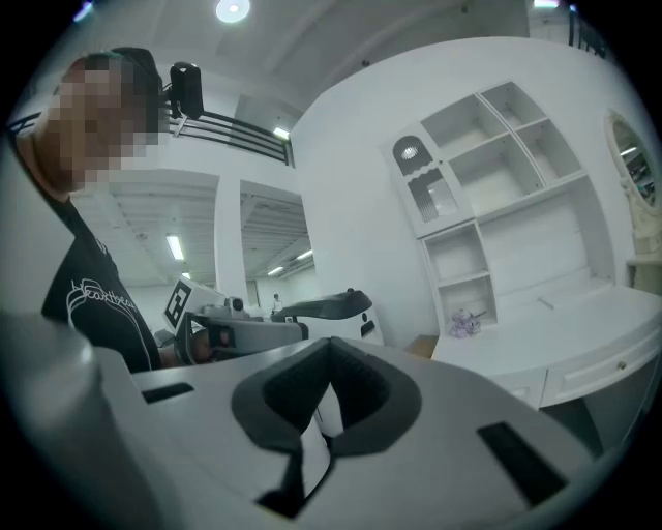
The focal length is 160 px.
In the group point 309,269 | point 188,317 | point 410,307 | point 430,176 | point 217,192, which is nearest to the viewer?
point 188,317

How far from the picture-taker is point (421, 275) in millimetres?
946

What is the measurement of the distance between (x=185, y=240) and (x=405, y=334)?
148.16 inches

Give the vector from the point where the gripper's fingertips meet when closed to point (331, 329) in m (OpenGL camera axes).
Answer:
(0.011, -0.281, -0.642)

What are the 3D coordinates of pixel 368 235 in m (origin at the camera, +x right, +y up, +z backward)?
(0.306, 0.223, -1.227)

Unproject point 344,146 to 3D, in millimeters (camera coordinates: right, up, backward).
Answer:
(141, 1160, -1339)

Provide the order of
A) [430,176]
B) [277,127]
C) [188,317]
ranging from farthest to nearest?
[277,127]
[430,176]
[188,317]

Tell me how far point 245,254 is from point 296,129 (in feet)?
10.98

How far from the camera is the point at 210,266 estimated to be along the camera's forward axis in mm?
3926

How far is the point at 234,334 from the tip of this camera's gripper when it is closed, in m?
0.09

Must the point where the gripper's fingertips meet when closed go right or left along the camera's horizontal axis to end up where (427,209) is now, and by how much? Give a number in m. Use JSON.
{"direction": "right", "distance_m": 0.497}

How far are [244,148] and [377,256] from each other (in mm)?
2264

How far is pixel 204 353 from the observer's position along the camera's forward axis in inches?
5.29

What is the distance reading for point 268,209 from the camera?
2397mm

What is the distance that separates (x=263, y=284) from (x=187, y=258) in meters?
2.61

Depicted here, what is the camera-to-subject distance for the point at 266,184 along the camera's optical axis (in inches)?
62.12

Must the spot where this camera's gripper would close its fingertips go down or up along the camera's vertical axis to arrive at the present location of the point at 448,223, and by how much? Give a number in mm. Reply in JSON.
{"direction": "up", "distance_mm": 243}

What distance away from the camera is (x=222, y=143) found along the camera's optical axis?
1511mm

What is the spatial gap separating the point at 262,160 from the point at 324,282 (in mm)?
1637

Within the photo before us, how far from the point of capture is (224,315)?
0.567 ft

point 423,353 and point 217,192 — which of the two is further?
point 217,192

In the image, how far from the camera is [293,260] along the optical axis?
15.922 feet

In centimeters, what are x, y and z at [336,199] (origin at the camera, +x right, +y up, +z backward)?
(5.8, 62.2, -145.6)

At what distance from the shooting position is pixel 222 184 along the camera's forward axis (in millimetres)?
1219

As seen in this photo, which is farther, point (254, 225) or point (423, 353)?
point (254, 225)

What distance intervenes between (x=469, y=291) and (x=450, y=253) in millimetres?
256
